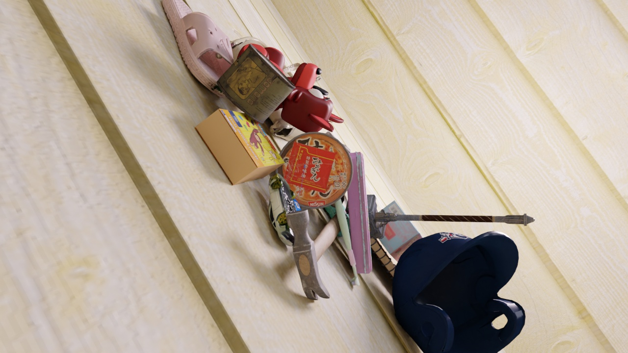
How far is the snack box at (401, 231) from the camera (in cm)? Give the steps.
Edges: (380, 210), (408, 247)
Actual size parallel to the image plane ≈ 10.1 cm
Apparent size = √((408 − 380)² + (247 − 210)²) = 46 px
Focal length ≈ 450 px
Depth = focal length × actual size / apparent size = 450 × 10.1 / 46 = 98.8 cm
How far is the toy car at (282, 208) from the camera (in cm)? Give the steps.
Edges: (282, 178), (282, 242)
Actual size parallel to the image plane ≈ 8.7 cm
Apparent size = 242 − 178 = 64 px
Depth = focal length × actual size / apparent size = 450 × 8.7 / 64 = 61.2 cm
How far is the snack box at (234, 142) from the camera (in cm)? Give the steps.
Edges: (217, 109), (262, 178)
Actual size parallel to the image plane ≈ 11.2 cm
Apparent size = √((262 − 217)² + (178 − 109)²) = 82 px
Depth = focal length × actual size / apparent size = 450 × 11.2 / 82 = 61.5 cm
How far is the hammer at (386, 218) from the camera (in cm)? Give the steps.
Edges: (368, 219), (534, 219)
Actual size parallel to the image plane ≈ 30.5 cm
Apparent size = 534 − 368 = 166 px
Depth = focal length × actual size / apparent size = 450 × 30.5 / 166 = 82.7 cm
